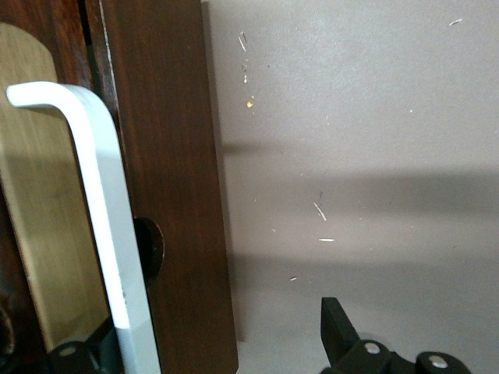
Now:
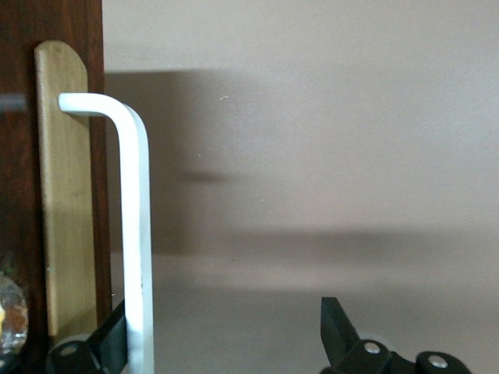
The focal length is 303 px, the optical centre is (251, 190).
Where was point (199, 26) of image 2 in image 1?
out of view
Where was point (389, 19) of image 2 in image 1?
out of view
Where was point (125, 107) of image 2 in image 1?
moved
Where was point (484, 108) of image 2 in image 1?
out of view
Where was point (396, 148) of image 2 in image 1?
out of view
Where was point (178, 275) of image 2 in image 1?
[376, 260]
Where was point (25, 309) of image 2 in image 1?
moved
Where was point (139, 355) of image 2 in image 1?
moved
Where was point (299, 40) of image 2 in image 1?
out of view
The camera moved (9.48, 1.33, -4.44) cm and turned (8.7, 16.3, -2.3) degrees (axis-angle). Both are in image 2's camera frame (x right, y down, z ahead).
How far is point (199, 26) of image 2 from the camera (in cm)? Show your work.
Same point in image 1: out of view, so can't triangulate
Estimated depth ≈ 26.1 cm
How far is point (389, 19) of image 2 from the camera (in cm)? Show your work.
Same point in image 1: out of view, so can't triangulate
Estimated depth ≈ 25.0 cm
